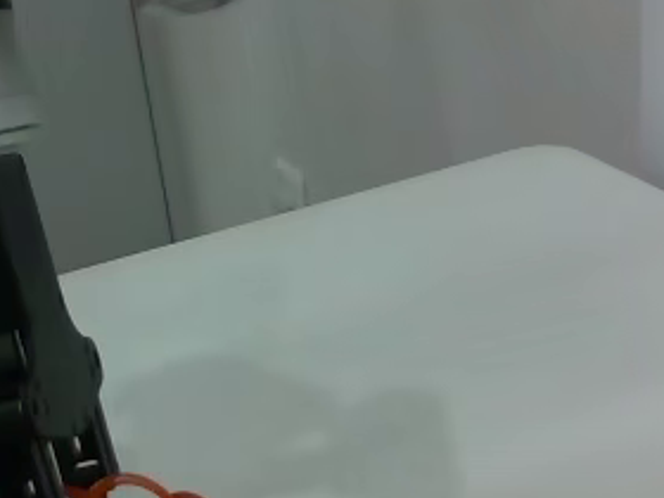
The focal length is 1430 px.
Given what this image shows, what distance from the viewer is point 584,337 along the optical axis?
0.692m

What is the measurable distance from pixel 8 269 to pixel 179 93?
1789mm

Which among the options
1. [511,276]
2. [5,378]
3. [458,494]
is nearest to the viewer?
[5,378]

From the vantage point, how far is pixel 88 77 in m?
2.264

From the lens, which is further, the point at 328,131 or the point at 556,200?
the point at 328,131

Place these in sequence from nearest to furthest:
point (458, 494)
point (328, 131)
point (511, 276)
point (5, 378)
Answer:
point (5, 378), point (458, 494), point (511, 276), point (328, 131)

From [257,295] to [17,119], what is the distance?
35.9 cm

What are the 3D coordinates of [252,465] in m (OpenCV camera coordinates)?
(-0.033, 0.093, 0.610)

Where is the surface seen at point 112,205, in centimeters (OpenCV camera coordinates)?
(-36.2, -7.4, 236.5)

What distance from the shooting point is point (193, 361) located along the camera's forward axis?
69.9cm

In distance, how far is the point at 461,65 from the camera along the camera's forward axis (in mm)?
1309

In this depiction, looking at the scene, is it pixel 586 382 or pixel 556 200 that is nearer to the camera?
pixel 586 382

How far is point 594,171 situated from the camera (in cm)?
87.6

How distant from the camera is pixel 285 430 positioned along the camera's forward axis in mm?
634

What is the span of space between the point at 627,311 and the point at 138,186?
1.726 metres

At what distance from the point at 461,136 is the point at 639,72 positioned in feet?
1.591

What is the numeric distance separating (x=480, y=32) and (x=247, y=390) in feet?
2.164

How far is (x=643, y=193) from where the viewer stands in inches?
33.05

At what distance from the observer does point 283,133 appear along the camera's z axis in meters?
1.812

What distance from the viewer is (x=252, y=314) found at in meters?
0.740

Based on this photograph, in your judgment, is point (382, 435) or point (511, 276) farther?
point (511, 276)

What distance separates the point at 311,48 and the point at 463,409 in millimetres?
1038

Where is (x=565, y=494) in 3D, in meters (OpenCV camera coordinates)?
(0.092, 0.097, 0.575)
